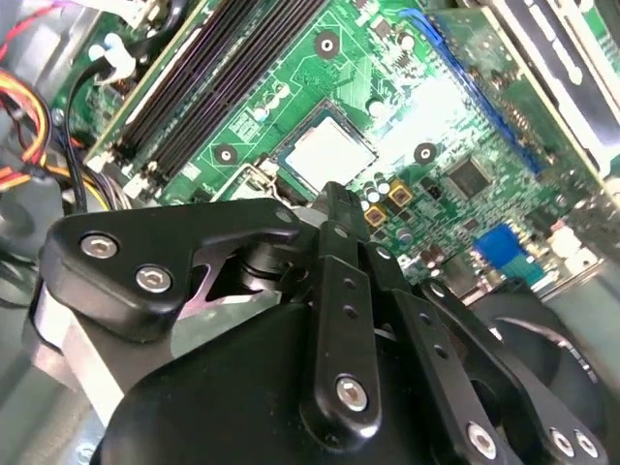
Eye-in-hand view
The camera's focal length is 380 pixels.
### What's the distance to the chip at (466, 174) from the camera position (centimeters)? Round it. Format: JSON
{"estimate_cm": 21}

